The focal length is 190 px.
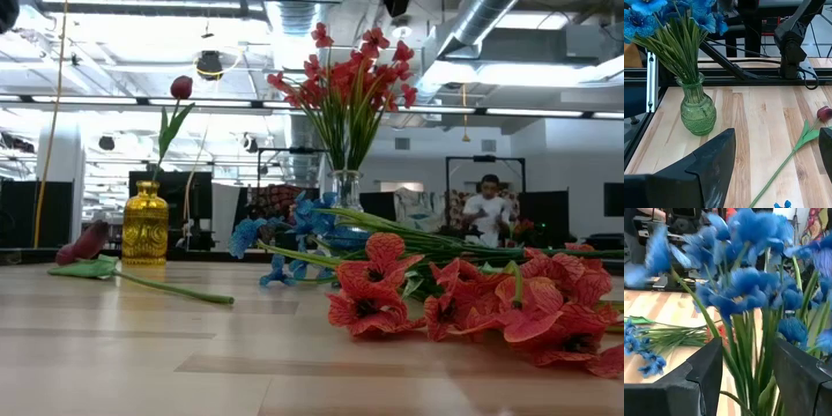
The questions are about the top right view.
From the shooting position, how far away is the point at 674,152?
0.402 m

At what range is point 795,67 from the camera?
51.9 cm

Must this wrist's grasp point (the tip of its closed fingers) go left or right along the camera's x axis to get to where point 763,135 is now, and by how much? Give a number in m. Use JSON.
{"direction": "right", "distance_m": 0.052}

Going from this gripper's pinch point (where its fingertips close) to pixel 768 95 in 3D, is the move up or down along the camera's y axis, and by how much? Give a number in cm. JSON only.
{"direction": "up", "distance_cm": 4.3}

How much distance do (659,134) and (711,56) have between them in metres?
0.234

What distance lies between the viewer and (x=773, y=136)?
40.8cm

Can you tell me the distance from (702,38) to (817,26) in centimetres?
401.2

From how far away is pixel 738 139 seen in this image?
41.1 cm

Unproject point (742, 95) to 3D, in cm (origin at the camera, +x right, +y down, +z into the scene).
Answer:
(4.1, -2.4, 53.0)

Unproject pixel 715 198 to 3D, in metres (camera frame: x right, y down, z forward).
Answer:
(-0.005, 0.037, 0.075)

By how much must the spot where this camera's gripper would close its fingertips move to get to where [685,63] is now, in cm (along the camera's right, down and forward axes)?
(-9.4, -8.2, 20.1)

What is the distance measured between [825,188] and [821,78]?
346 mm

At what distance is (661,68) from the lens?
1.791 ft

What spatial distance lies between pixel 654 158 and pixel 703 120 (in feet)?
0.394

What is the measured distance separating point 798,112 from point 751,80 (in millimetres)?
171

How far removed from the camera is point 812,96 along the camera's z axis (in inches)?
19.72

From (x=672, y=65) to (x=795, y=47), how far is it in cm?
31.8

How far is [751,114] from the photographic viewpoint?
0.467m

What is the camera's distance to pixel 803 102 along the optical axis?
0.485 metres

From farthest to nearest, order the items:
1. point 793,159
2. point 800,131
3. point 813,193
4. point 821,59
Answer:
point 821,59, point 800,131, point 793,159, point 813,193

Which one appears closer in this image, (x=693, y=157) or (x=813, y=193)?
(x=693, y=157)

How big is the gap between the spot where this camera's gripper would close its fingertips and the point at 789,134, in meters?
0.324

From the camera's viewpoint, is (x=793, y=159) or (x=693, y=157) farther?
(x=793, y=159)

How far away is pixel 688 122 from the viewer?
1.333 feet

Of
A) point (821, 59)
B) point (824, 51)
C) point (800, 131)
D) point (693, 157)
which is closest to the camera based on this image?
point (693, 157)

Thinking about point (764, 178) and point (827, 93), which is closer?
point (764, 178)

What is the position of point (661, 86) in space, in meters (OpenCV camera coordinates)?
(-0.188, -0.051, 0.582)
